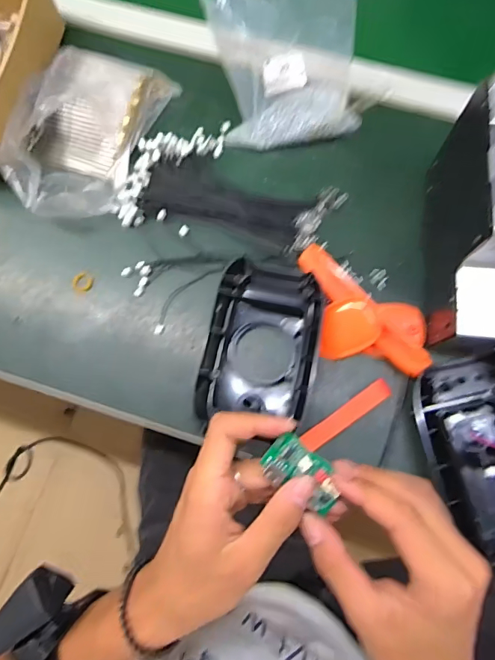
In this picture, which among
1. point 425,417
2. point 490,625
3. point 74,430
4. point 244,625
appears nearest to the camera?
point 425,417

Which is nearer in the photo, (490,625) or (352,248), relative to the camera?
(352,248)

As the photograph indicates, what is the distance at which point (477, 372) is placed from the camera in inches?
15.11

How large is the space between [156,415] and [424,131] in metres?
0.39

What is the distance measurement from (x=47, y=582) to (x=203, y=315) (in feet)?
0.77

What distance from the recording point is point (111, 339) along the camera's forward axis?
438mm

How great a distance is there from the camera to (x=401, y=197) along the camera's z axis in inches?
17.01

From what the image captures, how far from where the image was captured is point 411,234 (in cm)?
42.5

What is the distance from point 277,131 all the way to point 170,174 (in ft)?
0.39

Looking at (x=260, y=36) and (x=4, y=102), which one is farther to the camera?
(x=4, y=102)

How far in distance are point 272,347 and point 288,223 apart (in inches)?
5.00

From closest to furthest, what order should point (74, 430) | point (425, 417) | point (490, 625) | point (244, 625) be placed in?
point (425, 417) → point (244, 625) → point (490, 625) → point (74, 430)

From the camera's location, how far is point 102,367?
17.12 inches

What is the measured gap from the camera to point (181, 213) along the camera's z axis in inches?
17.76

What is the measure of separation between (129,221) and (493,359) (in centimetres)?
36.3

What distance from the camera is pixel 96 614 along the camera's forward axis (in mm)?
334

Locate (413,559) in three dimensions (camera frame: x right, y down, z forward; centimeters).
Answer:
(9.2, 12.6, 25.0)

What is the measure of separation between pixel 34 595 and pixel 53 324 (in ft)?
0.73

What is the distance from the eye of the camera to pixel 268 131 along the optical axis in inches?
18.12

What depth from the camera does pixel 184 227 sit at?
1.470ft

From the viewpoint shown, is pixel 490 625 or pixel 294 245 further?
pixel 490 625

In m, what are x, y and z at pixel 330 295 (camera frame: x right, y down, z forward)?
(0.076, -0.032, 0.406)

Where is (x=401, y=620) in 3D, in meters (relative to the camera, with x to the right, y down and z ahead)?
(0.089, 0.165, 0.262)
